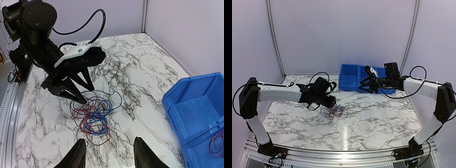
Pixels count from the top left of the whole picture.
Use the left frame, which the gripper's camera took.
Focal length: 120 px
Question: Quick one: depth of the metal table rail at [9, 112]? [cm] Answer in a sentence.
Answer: The metal table rail at [9, 112] is at a depth of 35.3 centimeters.

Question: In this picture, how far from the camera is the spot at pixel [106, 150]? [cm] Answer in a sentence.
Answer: The spot at pixel [106, 150] lies at roughly 27.5 centimeters from the camera.

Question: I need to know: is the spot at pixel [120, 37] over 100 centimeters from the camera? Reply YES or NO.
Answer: NO

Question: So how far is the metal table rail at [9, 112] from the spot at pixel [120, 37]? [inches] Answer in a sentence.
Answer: Measured in 3D, the distance from the metal table rail at [9, 112] to the spot at pixel [120, 37] is 27.4 inches.

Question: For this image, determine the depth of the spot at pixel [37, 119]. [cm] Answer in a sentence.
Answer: From the viewpoint of this photo, the spot at pixel [37, 119] is 33.8 centimeters away.

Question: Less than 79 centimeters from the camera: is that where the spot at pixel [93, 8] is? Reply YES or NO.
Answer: YES

